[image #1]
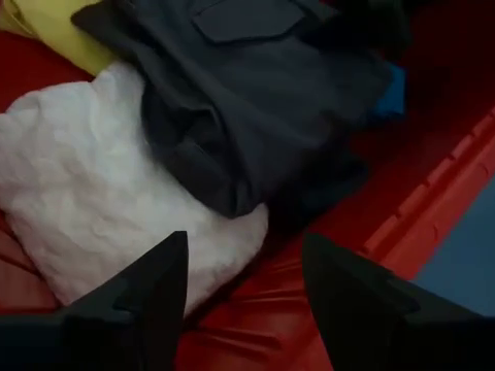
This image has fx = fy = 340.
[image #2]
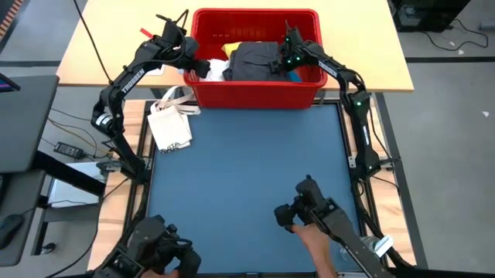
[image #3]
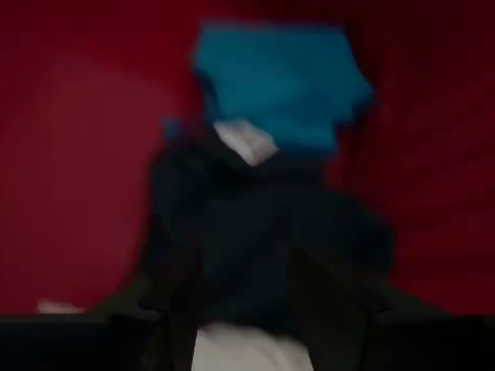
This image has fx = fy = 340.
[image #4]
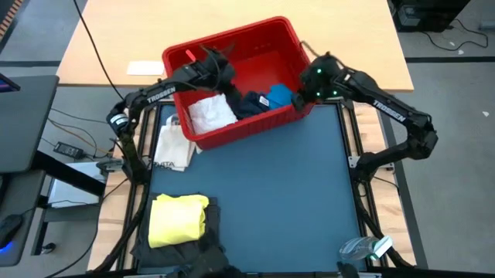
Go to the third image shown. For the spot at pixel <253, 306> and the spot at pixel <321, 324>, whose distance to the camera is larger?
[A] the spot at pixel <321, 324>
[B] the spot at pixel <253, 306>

B

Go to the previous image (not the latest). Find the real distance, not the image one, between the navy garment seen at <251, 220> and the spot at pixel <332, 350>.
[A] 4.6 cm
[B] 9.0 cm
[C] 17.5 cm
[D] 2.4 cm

C

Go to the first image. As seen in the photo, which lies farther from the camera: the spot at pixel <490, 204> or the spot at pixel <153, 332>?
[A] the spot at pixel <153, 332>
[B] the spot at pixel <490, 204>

B

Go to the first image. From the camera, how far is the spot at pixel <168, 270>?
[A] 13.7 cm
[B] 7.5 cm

B

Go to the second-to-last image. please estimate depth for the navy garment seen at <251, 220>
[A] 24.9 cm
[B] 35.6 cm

A

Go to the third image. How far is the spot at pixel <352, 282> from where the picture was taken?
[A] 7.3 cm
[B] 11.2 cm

A

